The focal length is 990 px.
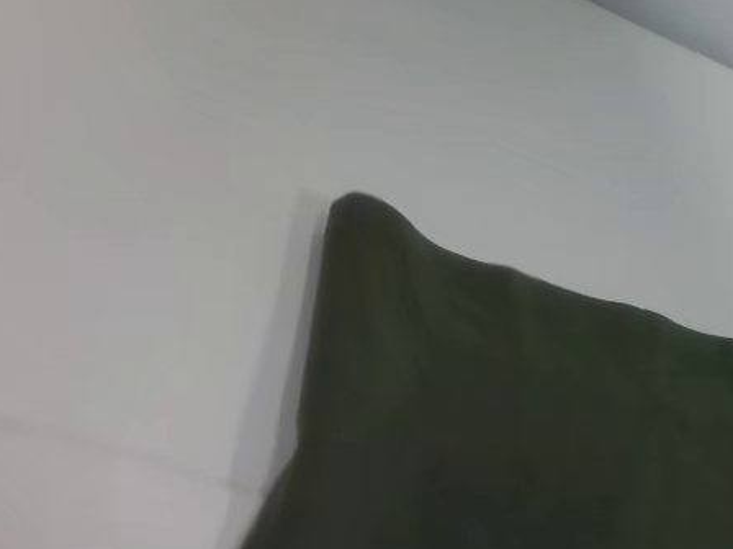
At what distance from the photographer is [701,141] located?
0.68 meters

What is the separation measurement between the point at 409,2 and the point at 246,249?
0.30 m

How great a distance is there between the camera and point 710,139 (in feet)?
2.26

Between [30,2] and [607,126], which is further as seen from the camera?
[607,126]

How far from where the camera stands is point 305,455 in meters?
0.32

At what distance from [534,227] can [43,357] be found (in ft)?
0.88

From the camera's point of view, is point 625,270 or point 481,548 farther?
point 625,270

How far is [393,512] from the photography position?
32.1 centimetres

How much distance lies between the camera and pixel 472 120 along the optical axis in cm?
55.7

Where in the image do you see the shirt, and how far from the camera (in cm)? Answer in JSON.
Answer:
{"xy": [547, 474], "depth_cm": 36.7}

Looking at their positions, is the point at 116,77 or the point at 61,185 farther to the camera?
the point at 116,77

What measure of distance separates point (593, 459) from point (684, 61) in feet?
1.60

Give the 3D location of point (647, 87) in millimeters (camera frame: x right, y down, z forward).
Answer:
(197, -131, 708)

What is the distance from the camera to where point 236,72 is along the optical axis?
19.07 inches

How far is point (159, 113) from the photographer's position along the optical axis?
43.3 centimetres

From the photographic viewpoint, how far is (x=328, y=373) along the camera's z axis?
13.91 inches

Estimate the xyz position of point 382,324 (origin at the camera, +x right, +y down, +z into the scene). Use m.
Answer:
(0.006, 0.019, 0.384)

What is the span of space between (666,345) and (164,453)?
0.857 feet
